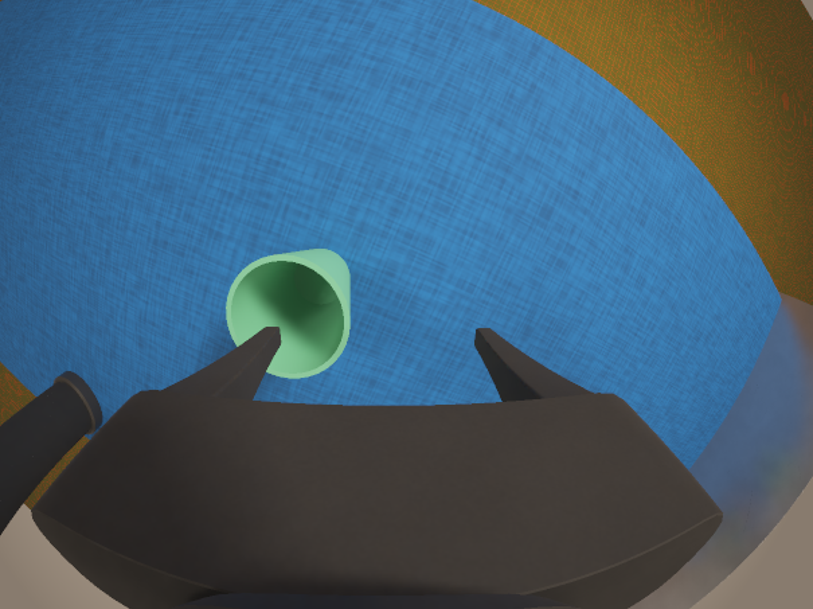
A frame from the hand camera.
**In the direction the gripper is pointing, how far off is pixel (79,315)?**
Approx. 13.5 centimetres

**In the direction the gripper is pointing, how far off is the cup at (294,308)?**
Approx. 10.5 centimetres

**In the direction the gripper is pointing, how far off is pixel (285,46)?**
Approx. 14.0 centimetres

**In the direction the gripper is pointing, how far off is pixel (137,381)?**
Approx. 13.1 centimetres

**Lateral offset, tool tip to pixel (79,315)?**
34.3 centimetres to the left

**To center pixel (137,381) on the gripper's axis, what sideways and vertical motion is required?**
26.7 centimetres to the left, 11.9 centimetres down

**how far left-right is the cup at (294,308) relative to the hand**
6.1 centimetres to the left

